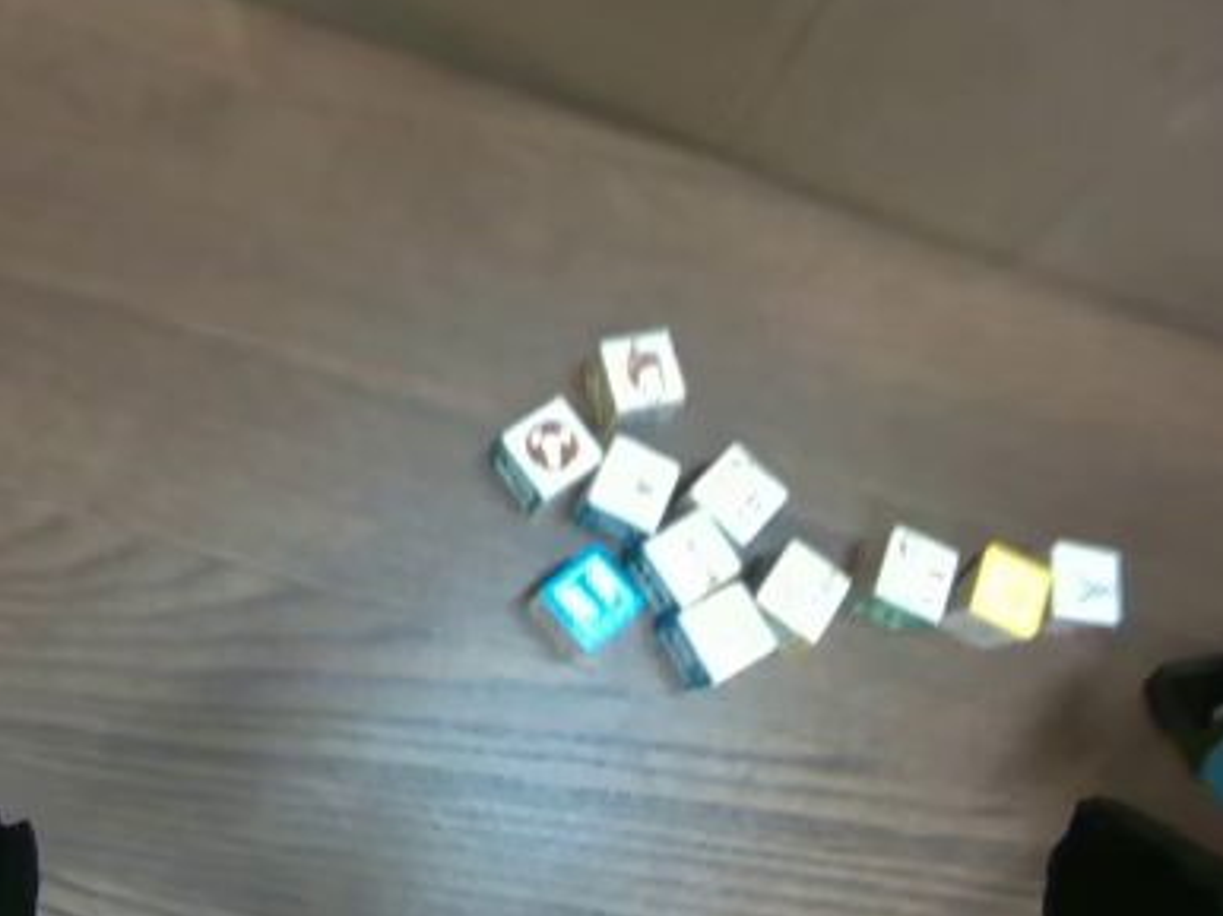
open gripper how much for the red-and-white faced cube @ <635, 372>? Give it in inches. 1.5
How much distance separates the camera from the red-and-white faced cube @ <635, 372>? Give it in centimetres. 41.7
